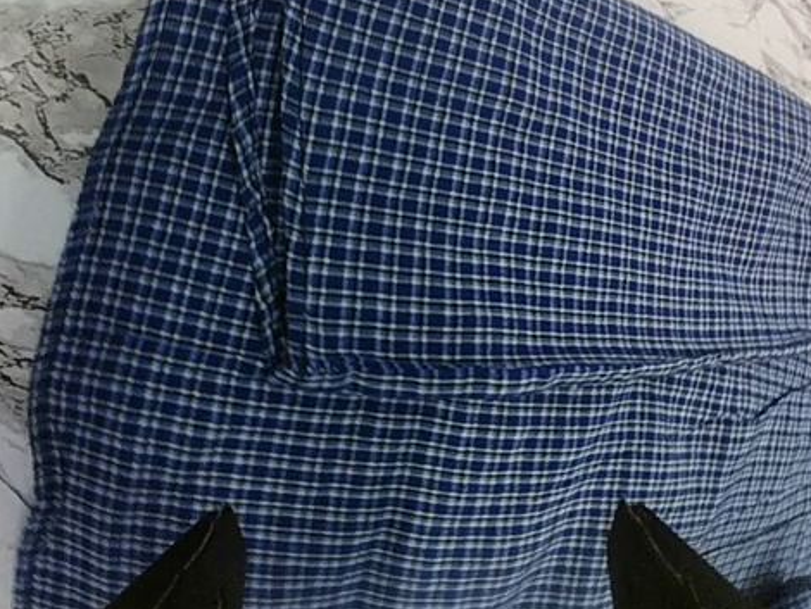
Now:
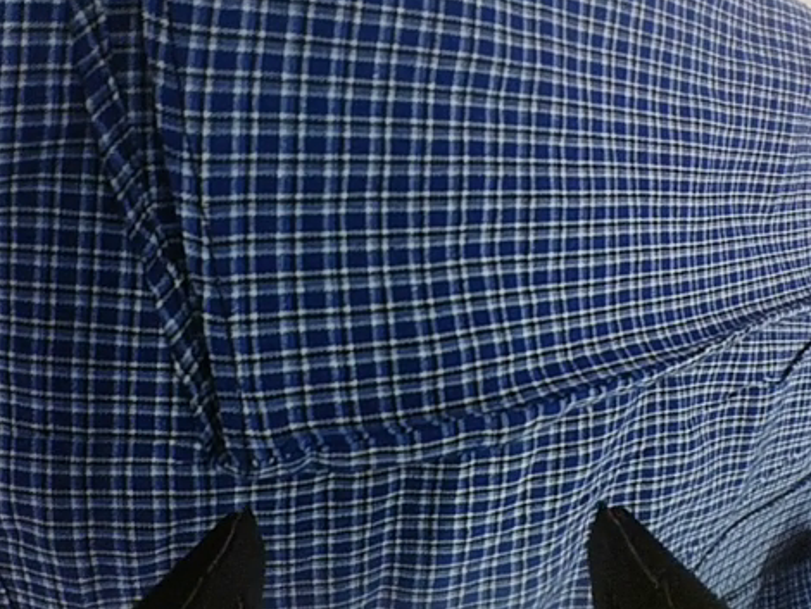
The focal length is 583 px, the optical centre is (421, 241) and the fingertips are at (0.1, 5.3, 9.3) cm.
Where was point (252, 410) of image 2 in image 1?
[313, 331]
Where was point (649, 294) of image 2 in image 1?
[634, 309]
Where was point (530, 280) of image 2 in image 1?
[536, 277]
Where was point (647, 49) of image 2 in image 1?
[648, 114]
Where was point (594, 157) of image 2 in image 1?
[596, 192]
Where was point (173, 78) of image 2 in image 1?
[297, 79]
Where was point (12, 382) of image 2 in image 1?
[121, 287]
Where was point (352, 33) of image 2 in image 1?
[425, 70]
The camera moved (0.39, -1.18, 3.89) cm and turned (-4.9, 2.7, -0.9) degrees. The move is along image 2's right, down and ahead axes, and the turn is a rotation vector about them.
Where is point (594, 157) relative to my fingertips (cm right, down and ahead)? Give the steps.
Match in image 1: (596, 192)
Lens distortion: small
Without the rotation = (596, 192) rotated by (4.9, -2.7, 0.9) degrees = (569, 145)
Disparity in x = 569 - 594 = -25 px
Pixels from centre = 569 - 421 = 148 px
Depth = (focal length × move right - pixels from centre × move ahead) / disparity = (583 × 0.39 - 148 × 3.89) / (-25) = (227.37 - 575.72) / (-25) = -348.35 / (-25) = 13.9 cm
Right of the camera ≈ 4.3 cm
Down from the camera ≈ -2.1 cm
Offset = (right, down, depth) - fingertips = (4.3, -2.1, 13.9) - (0.1, 5.3, 9.3) = (4.2, -7.4, 4.6) cm
Between the fingers? no
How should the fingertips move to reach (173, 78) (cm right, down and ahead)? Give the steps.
Match in image 1: (297, 79)
Lens distortion: too large to triangulate
Depth ≈ 9.2 cm
Right of the camera ≈ -4.3 cm
Down from the camera ≈ -2.8 cm
Offset = (right, down, depth) - fingertips = (-4.3, -2.8, 9.2) - (0.1, 5.3, 9.3) = (-4.4, -8.1, -0.1) cm
Between the fingers? no
